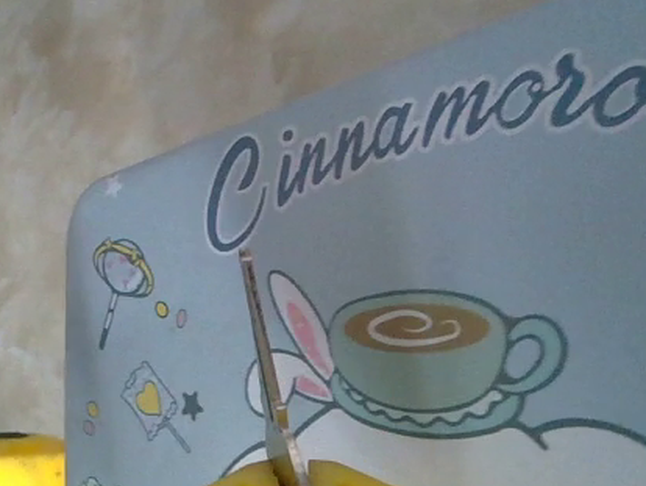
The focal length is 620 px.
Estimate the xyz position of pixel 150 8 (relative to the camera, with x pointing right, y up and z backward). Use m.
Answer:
(-0.077, 0.104, -0.271)

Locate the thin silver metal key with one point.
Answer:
[259, 339]

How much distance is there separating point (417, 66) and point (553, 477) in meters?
0.067

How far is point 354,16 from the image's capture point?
0.210m

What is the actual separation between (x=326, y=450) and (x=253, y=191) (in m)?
0.051

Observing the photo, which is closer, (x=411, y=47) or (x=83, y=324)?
(x=83, y=324)

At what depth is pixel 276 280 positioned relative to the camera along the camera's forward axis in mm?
113

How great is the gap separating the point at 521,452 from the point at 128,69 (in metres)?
0.243

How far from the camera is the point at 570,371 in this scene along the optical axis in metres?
0.086

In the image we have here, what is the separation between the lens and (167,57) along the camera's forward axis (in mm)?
259

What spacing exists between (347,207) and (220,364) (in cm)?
4.0

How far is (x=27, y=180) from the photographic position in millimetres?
302

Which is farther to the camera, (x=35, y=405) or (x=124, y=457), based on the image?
(x=35, y=405)

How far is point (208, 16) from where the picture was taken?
250mm

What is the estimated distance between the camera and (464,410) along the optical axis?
0.302ft

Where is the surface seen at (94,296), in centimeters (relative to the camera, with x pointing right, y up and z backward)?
(-5.4, -1.3, -14.2)

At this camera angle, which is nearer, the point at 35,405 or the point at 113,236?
the point at 113,236

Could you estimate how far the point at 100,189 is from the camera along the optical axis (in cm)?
14.7
